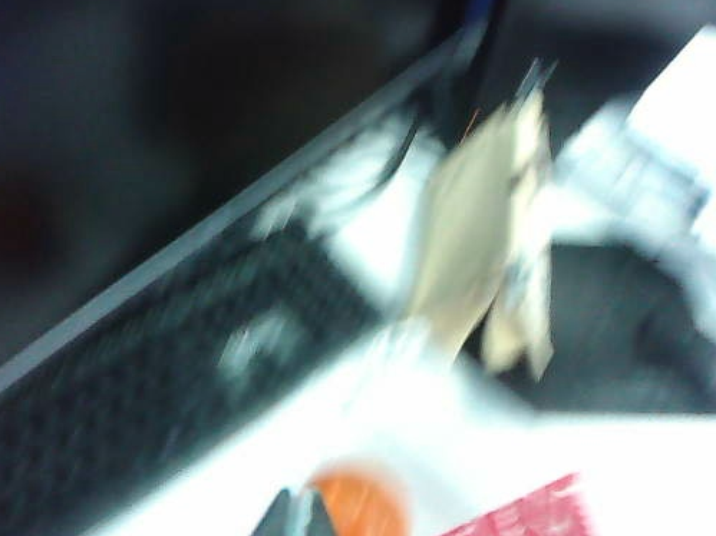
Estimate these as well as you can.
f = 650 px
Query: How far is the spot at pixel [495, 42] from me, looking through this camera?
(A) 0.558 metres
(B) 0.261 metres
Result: A
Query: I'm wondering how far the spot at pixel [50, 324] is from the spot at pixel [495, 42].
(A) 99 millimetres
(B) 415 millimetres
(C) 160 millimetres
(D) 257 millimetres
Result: B
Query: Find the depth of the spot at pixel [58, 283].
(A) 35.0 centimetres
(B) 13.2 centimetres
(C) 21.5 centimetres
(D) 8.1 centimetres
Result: A
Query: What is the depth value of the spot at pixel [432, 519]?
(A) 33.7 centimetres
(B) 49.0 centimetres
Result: B
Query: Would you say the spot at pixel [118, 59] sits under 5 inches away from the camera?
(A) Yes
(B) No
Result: B
